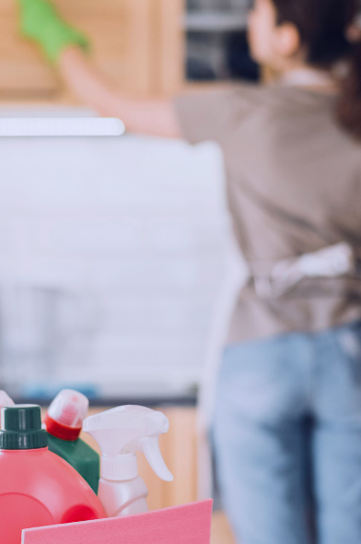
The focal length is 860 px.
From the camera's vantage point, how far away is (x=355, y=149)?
5.20 feet

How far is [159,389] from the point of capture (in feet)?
6.84

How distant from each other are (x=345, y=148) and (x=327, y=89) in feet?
0.41

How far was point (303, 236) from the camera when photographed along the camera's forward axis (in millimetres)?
1594

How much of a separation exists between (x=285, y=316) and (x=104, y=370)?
39.8 inches

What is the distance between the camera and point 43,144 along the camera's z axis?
247cm

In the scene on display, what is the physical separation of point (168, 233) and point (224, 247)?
166 millimetres

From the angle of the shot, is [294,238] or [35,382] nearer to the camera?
[294,238]

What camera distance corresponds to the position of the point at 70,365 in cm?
245

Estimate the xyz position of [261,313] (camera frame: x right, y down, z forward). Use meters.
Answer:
(0.15, 0.08, 1.58)

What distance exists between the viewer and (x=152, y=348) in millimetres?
2490

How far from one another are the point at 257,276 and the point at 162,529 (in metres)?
1.15

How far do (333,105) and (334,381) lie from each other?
497mm

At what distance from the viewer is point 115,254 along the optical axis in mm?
2477

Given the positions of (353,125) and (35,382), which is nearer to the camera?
(353,125)

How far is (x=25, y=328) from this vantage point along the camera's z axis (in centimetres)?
232

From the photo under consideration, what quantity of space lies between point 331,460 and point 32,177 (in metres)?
1.32

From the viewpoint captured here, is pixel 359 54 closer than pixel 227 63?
Yes

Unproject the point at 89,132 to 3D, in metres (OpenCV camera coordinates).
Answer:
(-0.25, -0.38, 2.34)

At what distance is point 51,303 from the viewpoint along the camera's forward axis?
7.71ft

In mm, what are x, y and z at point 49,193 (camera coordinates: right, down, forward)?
(-376, -225, 2467)
